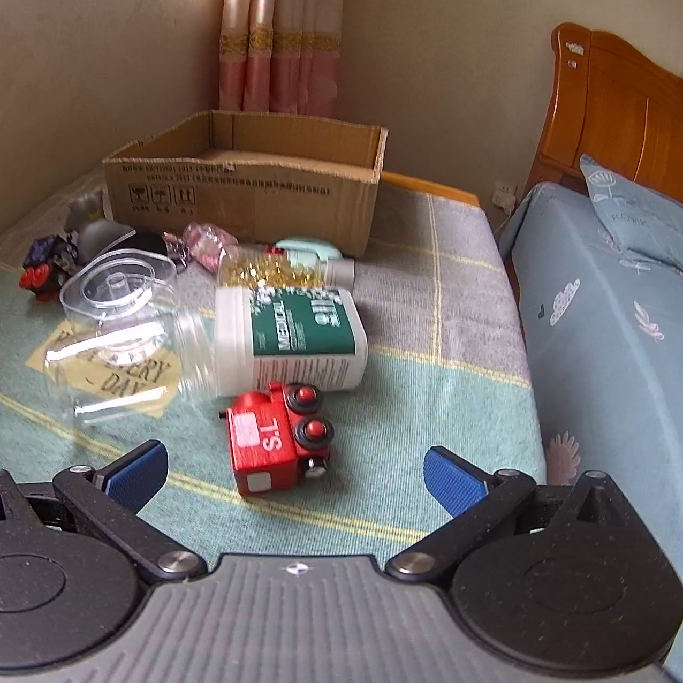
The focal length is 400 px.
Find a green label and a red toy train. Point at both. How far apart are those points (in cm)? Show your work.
Green label: at (290, 319), depth ≈ 22.1 cm
Red toy train: at (279, 432), depth ≈ 18.6 cm
Difference across the image ≈ 5.6 cm
Depth difference = 22.1 - 18.6 = 3.5 cm
Straight-line distance = √(difference across the image² + depth difference²) = √(5.6² + 3.5²) = 6.6 cm
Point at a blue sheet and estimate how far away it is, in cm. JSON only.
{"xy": [630, 367], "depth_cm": 47.8}
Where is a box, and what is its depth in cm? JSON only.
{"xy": [267, 176], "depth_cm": 30.4}
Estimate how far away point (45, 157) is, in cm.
41.5
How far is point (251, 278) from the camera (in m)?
0.271
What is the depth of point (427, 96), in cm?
114.6
